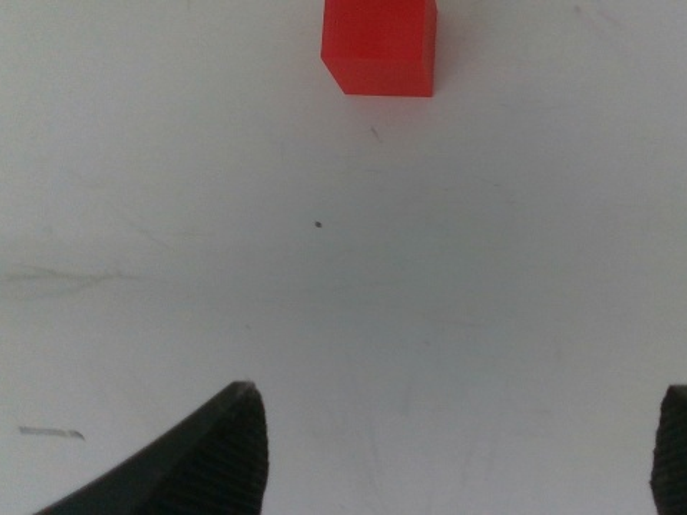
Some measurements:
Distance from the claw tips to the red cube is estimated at 207 mm.
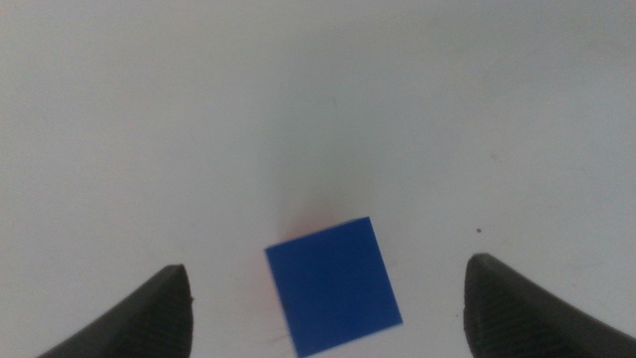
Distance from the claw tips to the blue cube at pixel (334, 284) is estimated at 119 mm.
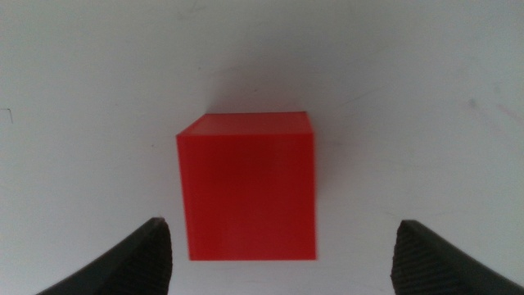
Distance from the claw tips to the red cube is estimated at 28 mm.
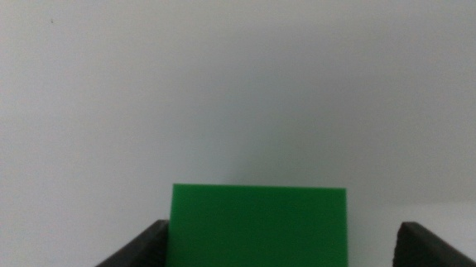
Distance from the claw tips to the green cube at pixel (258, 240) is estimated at 14 mm.
